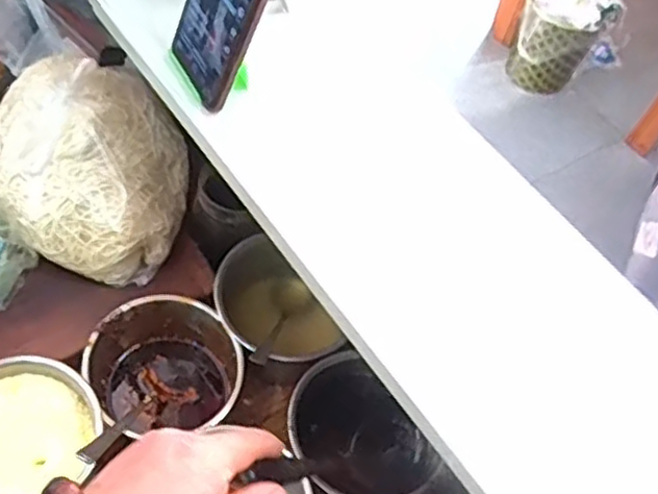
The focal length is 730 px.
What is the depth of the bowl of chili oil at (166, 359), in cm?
66.4
